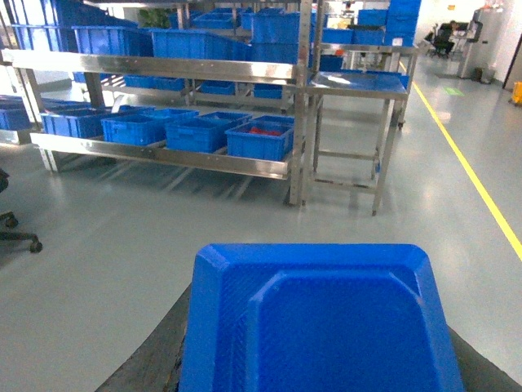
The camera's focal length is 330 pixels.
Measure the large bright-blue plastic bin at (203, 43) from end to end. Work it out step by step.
True span: about 49.0 cm
Edge pixels: (154, 42), (233, 45)
Span in pixels = sqrt((233 - 154)^2 + (45 - 42)^2) = 79 px
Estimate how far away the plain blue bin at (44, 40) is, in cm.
188.4
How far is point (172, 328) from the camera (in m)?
0.07
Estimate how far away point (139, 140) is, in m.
2.15
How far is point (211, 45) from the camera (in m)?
1.87
